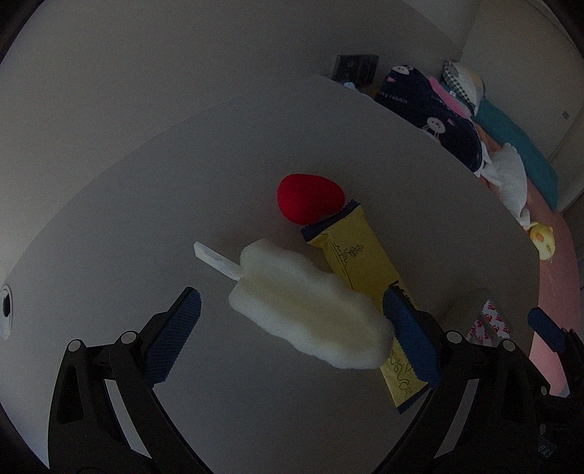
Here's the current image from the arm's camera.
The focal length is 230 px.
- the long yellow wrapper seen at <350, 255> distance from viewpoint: 0.130 meters.
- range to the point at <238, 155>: 0.192 meters.
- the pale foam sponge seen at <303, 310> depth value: 0.094 meters.
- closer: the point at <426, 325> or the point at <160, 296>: The point at <426, 325>.
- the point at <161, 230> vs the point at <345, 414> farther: The point at <161, 230>.
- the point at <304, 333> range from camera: 0.088 meters.
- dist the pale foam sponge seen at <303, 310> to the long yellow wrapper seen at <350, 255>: 0.051 meters.
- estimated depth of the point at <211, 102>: 0.224 meters.
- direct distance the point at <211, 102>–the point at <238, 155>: 0.103 meters.
